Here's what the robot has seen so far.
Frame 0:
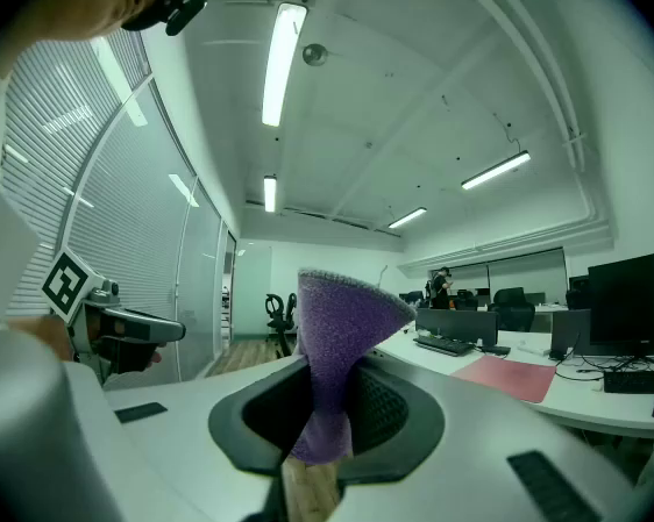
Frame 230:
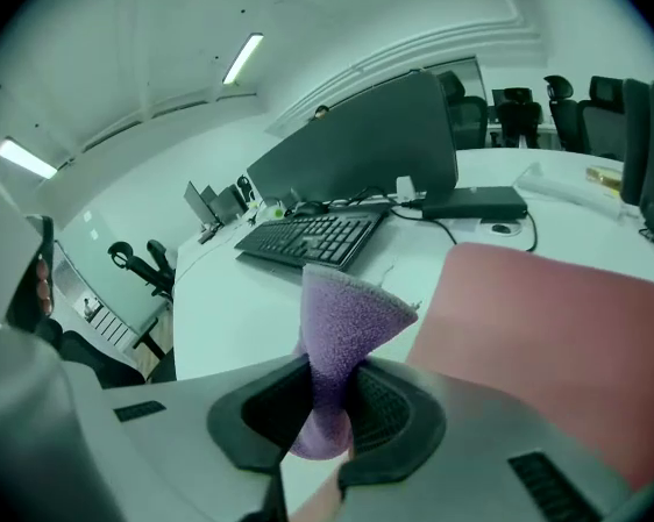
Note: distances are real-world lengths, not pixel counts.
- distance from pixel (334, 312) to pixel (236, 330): 24 cm
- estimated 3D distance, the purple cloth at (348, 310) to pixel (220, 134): 463 cm
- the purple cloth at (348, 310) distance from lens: 9 cm
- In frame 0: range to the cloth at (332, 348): 8 cm
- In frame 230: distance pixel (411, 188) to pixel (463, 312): 31 cm
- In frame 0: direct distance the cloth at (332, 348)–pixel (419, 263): 541 cm
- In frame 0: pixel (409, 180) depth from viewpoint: 331 cm
